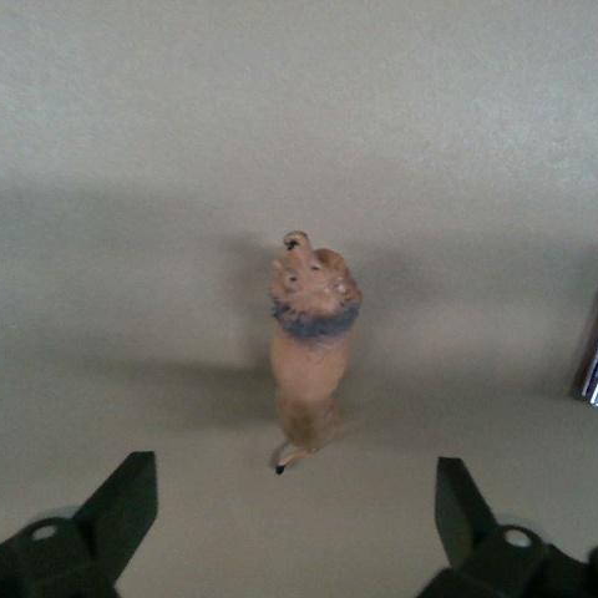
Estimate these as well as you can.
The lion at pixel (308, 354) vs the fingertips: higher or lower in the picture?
Higher.
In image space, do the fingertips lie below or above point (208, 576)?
Above.
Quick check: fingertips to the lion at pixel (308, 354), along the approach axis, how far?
2.2 cm.
